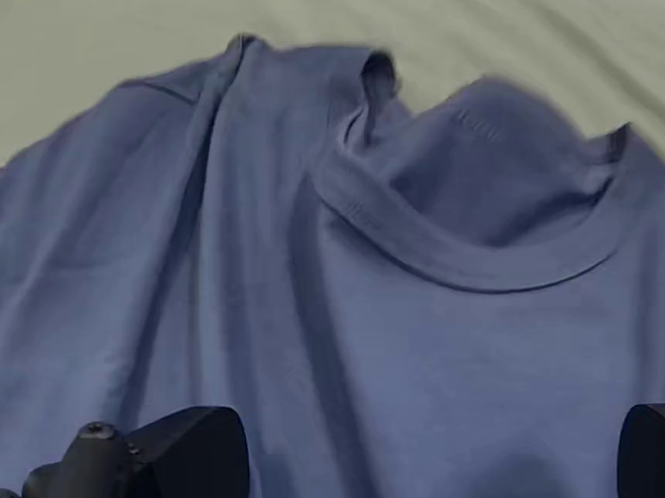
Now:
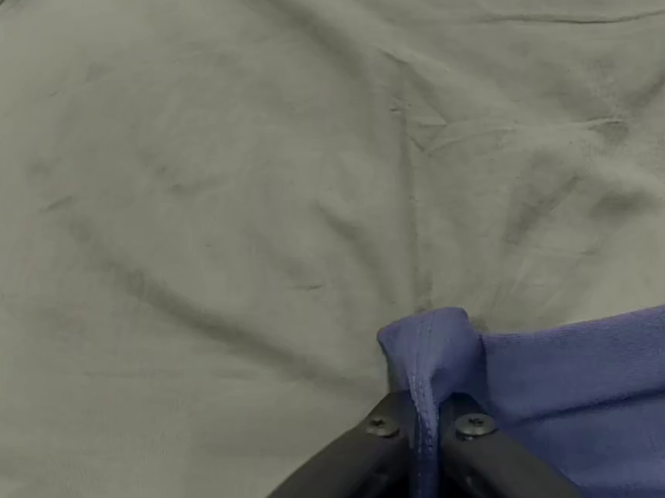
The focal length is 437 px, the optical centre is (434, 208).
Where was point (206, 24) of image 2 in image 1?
[619, 104]
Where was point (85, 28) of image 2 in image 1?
[440, 17]
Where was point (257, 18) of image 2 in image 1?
[664, 126]
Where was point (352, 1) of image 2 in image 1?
out of view
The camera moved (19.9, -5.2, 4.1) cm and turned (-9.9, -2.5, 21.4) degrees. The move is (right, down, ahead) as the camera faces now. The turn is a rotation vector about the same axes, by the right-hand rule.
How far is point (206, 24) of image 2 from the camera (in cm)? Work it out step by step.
Same point in image 1: (619, 104)
Lens distortion: too large to triangulate
Depth by eye: about 18.7 cm
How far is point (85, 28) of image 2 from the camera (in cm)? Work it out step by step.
Same point in image 1: (440, 17)
Lens distortion: too large to triangulate
Depth by eye: about 22.3 cm
